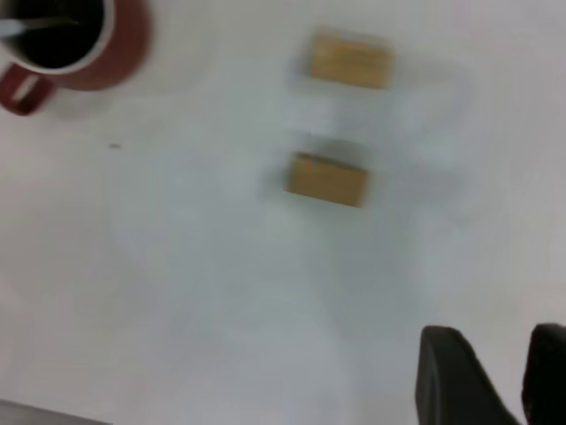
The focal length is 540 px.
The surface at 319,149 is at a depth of 44.8 centimeters.
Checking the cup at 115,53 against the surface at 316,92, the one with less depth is the cup at 115,53.
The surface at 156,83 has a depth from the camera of 43.9 centimeters.
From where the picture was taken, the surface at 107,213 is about 45.9 centimeters away.
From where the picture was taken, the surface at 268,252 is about 46.5 centimeters away.
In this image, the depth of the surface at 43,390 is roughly 48.6 centimeters.
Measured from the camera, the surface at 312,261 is 46.7 centimeters away.
